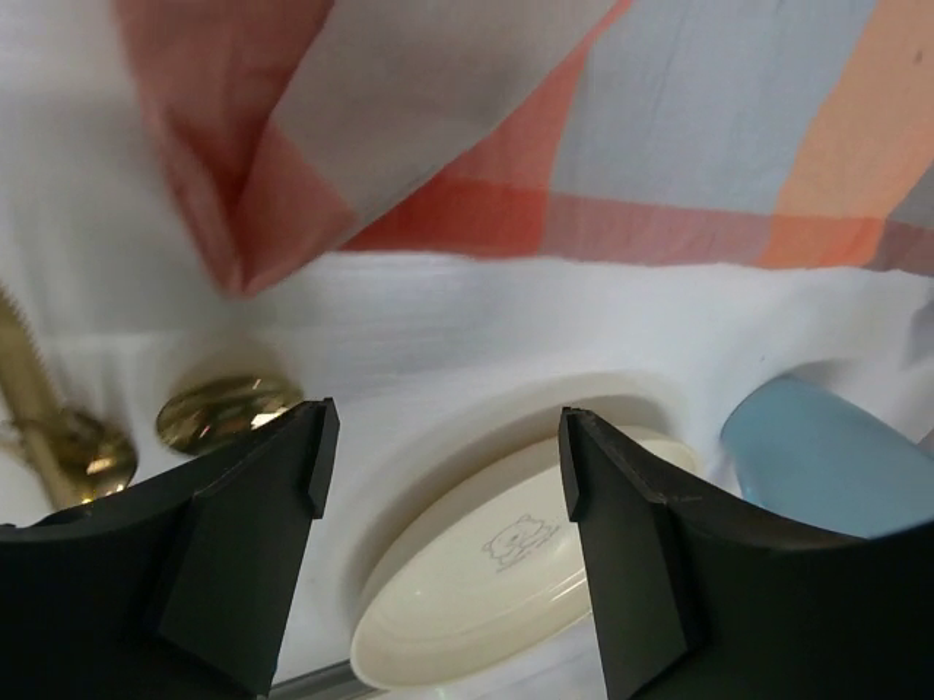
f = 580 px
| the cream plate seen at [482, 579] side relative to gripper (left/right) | Right. |
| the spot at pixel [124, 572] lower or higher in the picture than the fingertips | Lower. |
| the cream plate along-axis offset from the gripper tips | 2.4 centimetres. |
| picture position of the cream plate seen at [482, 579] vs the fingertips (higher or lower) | Lower. |
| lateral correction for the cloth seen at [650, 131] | Right. |
